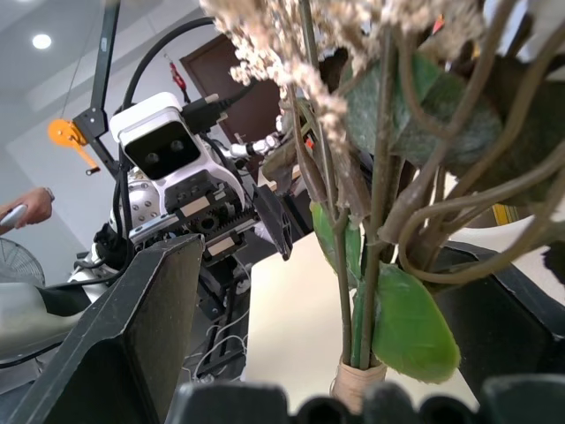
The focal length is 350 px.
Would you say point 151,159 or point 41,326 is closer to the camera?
point 151,159

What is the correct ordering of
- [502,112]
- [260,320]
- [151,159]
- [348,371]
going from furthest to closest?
1. [260,320]
2. [151,159]
3. [348,371]
4. [502,112]

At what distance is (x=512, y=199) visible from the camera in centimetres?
6.6

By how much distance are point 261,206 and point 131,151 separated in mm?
87

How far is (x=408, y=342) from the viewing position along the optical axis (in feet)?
0.238

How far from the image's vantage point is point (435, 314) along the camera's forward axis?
71 millimetres

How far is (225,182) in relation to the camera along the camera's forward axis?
0.773 feet

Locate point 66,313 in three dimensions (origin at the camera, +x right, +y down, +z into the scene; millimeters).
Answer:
(-200, 95, 325)

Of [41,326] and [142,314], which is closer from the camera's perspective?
[142,314]

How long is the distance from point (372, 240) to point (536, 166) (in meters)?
0.033

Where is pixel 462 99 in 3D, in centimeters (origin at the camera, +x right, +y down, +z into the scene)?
(3.3, -2.0, 6.2)

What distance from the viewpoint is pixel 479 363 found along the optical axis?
7.5 cm

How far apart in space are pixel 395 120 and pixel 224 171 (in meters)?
0.185

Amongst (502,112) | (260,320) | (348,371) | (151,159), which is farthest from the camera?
(260,320)

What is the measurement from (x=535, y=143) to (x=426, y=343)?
0.043m

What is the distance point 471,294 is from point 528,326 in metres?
0.013

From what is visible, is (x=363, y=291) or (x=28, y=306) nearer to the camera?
(x=363, y=291)

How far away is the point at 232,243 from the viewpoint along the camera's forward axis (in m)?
0.249

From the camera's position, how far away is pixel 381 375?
84mm

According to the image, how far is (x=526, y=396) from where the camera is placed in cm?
4.8

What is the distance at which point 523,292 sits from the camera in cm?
6.5

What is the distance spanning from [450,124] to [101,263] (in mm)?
341

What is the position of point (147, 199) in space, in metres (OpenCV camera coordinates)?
(-0.109, -0.011, 0.289)
